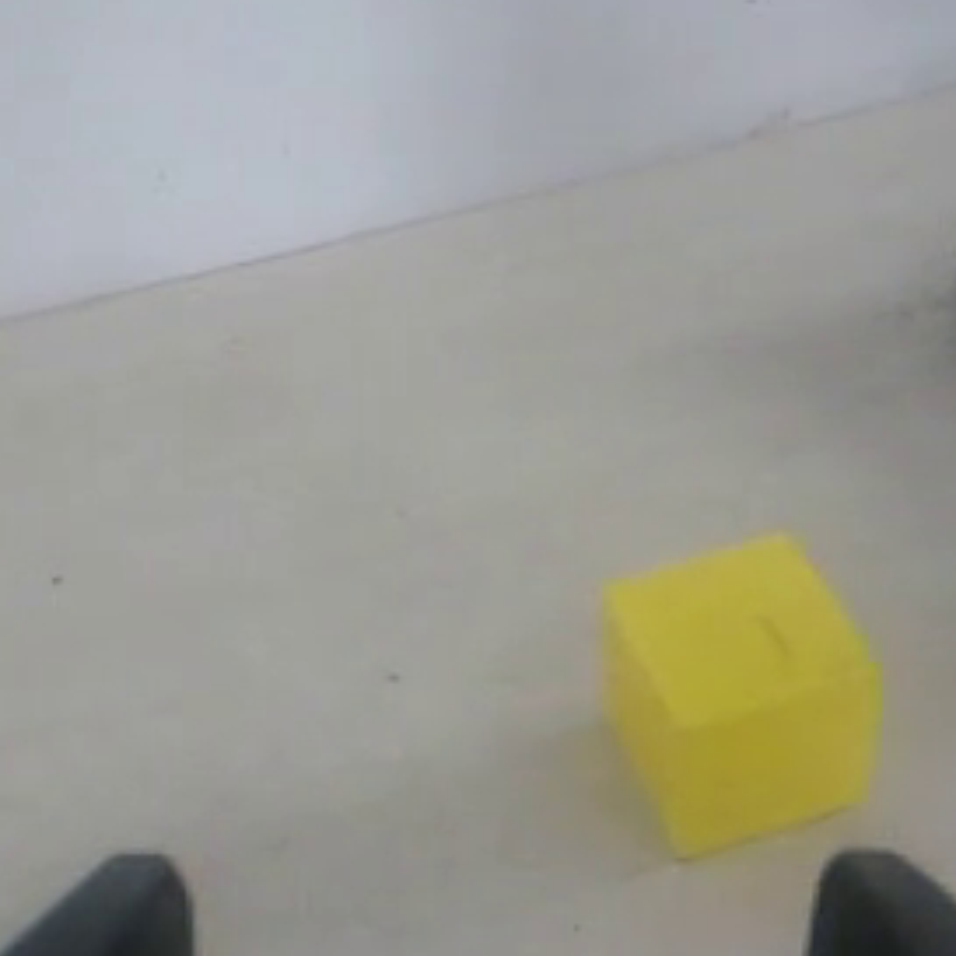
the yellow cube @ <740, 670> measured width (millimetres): 79
